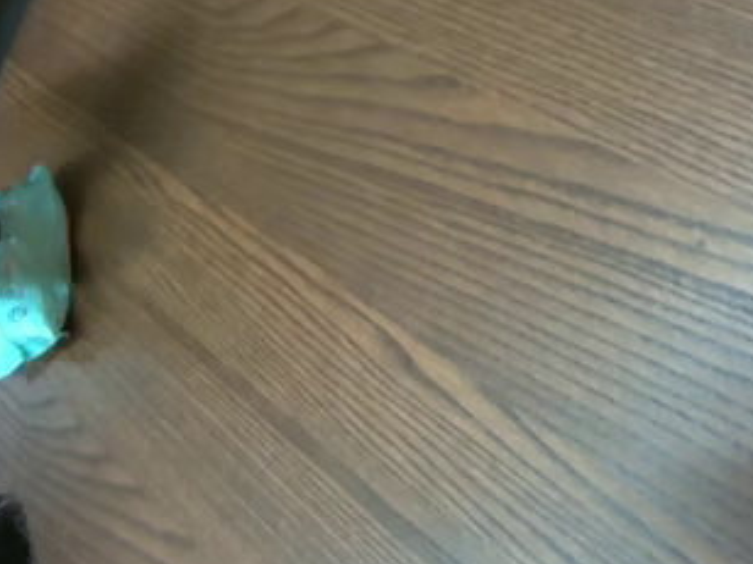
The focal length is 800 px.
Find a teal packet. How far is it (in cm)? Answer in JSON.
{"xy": [18, 264], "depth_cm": 46.8}
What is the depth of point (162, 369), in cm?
45.7
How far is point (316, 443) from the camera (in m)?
0.400
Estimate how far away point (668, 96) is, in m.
0.340
